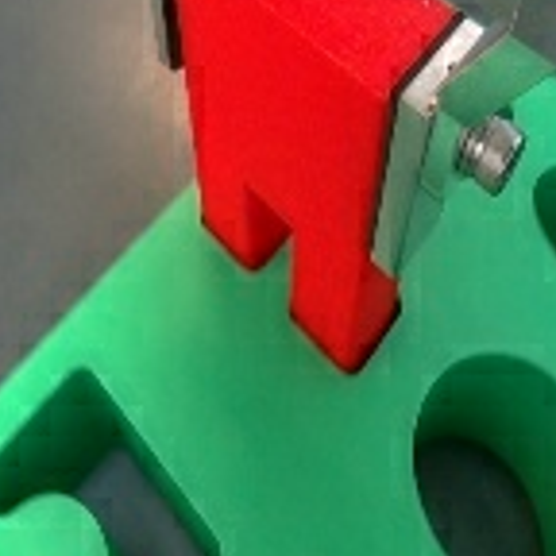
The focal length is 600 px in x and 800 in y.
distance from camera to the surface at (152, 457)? 16.8cm
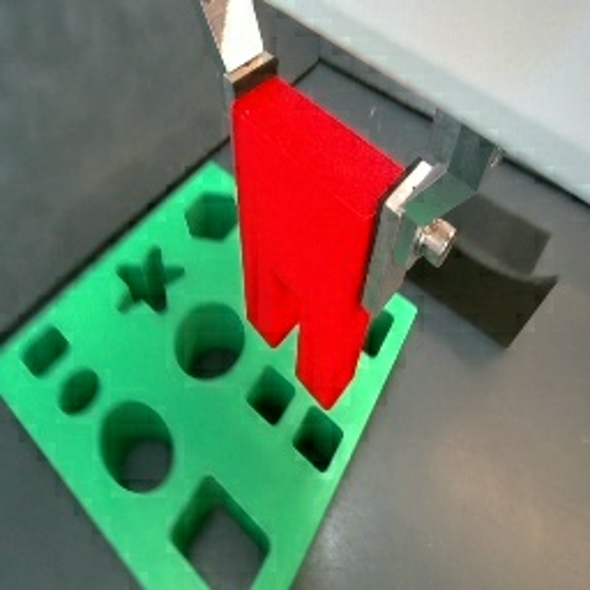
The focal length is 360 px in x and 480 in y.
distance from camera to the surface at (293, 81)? 55.2cm
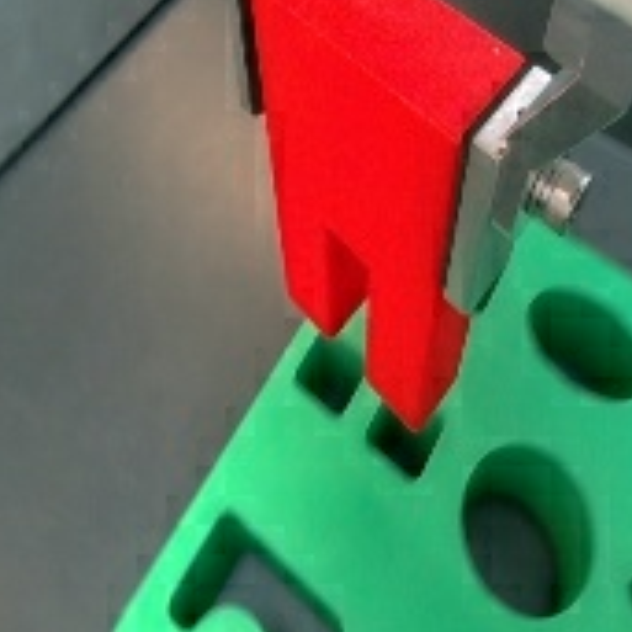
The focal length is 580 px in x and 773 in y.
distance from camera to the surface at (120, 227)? 37.1cm
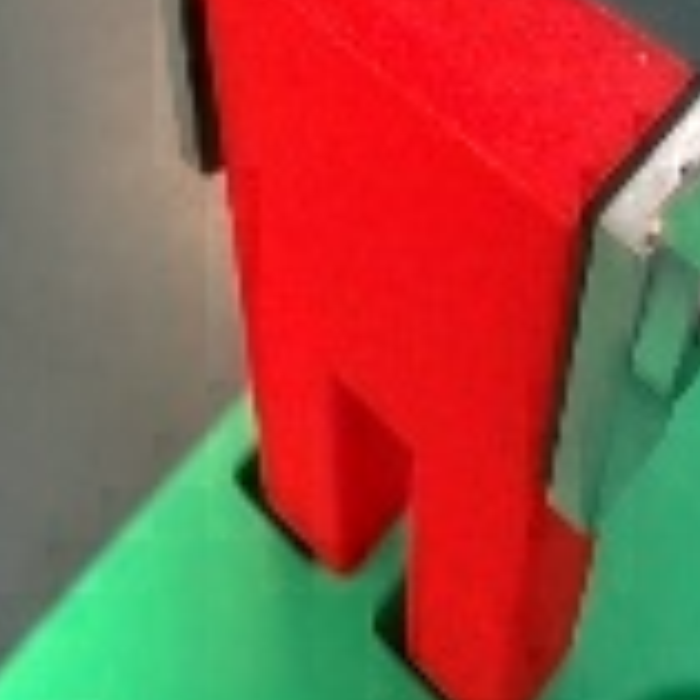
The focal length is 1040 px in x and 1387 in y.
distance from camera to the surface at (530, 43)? 12.3cm
